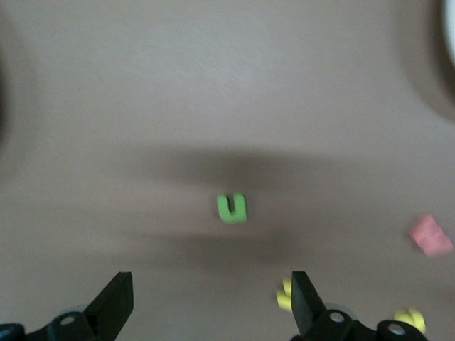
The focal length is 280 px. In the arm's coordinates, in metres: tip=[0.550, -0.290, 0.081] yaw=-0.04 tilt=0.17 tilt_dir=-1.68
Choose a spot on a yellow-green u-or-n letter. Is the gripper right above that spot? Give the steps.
Yellow-green u-or-n letter: pixel (231, 214)
Spot straight below the gripper: (219, 218)
Offset right in the image ≈ 0.011 m
Offset up in the image ≈ 0.003 m
Image right, in the arm's axes = (cos(yaw), sin(yaw)) = (cos(-0.04), sin(-0.04)) = (0.999, -0.040)
Image up, in the arm's axes = (-sin(yaw), cos(yaw)) = (0.040, 0.999)
Move = offset right × image right + offset up × image up = 0.011 × (0.999, -0.040) + 0.003 × (0.040, 0.999) = (0.011, 0.003) m
Target = tip + move = (0.550, -0.290) + (0.011, 0.003) = (0.561, -0.287) m
Distance to move = √(0.011² + 0.003²) = 0.011 m
Lined up (within 0.02 m)? 0.011 < 0.02, so yes
